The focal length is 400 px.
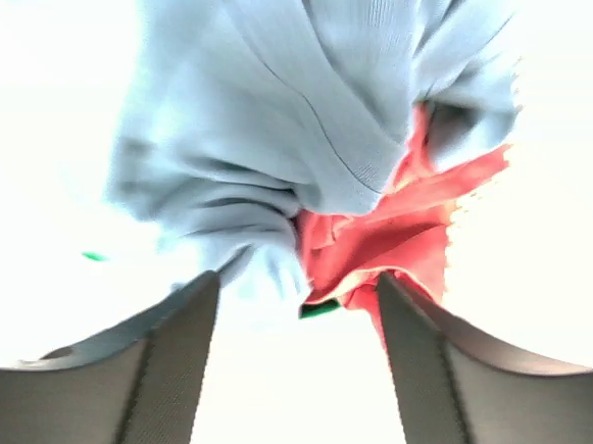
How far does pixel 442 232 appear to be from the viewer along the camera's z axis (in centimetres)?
27.2

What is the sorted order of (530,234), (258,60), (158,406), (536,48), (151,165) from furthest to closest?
(530,234) → (536,48) → (151,165) → (258,60) → (158,406)

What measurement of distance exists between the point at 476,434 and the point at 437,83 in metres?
0.174

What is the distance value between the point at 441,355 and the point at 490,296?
0.250 meters

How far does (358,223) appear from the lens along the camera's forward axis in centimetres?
26.7

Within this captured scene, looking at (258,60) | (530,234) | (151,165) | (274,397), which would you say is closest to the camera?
(258,60)

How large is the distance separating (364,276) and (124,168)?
15.8cm

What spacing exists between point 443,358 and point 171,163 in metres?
0.135

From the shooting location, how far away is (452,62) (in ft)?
0.566

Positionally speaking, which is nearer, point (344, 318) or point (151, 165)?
point (151, 165)

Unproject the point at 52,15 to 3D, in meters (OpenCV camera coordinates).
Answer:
(-0.087, -0.074, 0.144)

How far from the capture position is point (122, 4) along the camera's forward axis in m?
0.133

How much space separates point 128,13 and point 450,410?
0.489 ft

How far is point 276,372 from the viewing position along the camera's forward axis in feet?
1.131

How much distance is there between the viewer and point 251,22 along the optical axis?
13.4cm

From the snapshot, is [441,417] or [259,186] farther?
[259,186]

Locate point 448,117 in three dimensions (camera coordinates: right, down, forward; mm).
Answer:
(89, -61, 231)

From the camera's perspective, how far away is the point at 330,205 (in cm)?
18.9

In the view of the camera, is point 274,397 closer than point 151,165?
No

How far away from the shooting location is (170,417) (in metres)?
0.096

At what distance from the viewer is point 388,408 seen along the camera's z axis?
32.9 centimetres

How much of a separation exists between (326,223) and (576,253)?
7.44 inches

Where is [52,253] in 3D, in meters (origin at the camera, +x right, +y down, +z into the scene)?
(-0.233, 0.030, 0.381)
